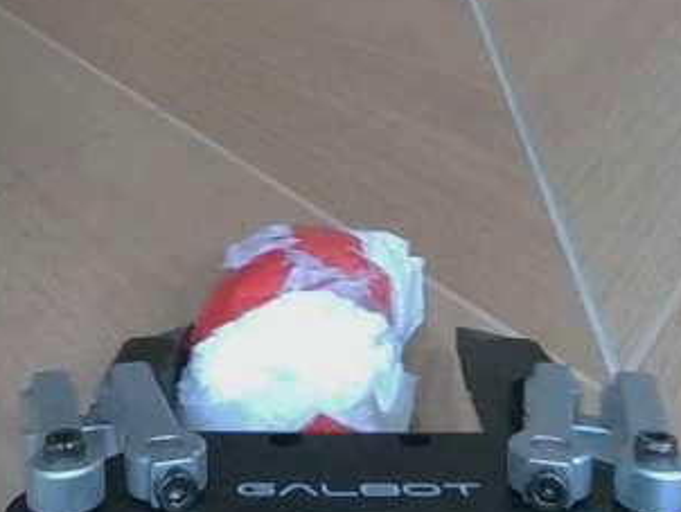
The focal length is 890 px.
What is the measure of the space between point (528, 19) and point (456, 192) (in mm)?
88

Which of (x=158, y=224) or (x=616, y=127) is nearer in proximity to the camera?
(x=158, y=224)

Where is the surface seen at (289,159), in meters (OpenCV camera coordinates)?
(-0.015, -0.029, 0.255)

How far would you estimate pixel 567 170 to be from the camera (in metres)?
0.26

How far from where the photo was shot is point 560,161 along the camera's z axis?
0.867 ft

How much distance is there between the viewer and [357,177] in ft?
0.83

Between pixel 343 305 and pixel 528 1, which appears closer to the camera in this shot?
pixel 343 305

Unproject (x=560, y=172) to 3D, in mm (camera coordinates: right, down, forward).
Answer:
(64, -25, 262)

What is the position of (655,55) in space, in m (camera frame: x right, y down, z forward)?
(0.106, -0.068, 0.298)

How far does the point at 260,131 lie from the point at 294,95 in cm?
1.9

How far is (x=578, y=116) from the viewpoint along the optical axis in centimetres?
27.6

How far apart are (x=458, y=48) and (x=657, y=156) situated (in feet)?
0.23

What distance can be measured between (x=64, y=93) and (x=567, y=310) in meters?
0.16

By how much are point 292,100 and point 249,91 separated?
14mm

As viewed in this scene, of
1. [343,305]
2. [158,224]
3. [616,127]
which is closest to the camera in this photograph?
[343,305]

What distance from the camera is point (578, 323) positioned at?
23.4 centimetres

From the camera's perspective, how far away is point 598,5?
1.021 feet

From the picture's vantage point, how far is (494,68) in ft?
0.94

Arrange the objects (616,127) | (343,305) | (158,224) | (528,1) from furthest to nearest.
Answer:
(528,1), (616,127), (158,224), (343,305)

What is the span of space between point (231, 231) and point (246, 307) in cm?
5.4

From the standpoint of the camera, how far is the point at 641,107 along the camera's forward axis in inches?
11.08

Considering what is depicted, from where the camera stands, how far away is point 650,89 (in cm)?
28.7

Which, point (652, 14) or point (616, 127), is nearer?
point (616, 127)
